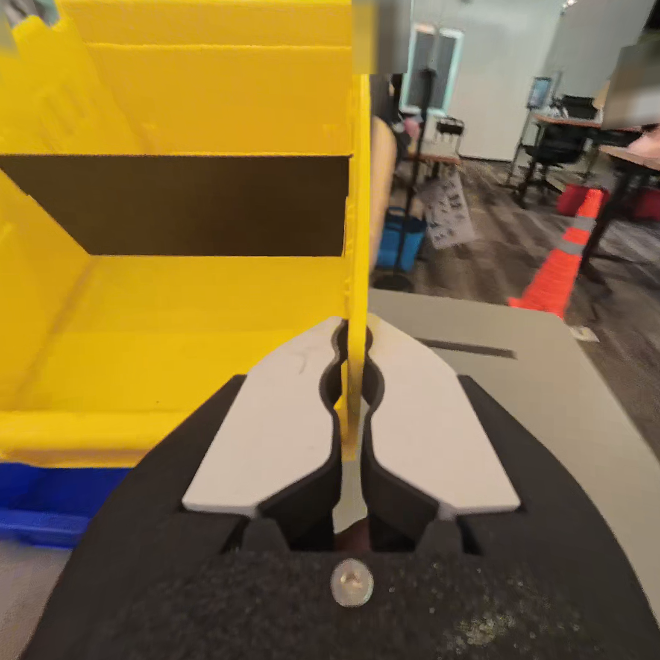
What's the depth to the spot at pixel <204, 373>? 205 millimeters
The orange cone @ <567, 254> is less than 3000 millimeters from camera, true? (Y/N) Y
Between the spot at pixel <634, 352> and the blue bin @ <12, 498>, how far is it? 2324 millimeters
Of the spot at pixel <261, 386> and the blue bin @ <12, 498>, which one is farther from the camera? The blue bin @ <12, 498>
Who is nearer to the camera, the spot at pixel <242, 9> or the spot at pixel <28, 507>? The spot at pixel <242, 9>
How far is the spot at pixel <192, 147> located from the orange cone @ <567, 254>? 1854 millimeters
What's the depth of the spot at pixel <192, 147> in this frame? 309 millimeters
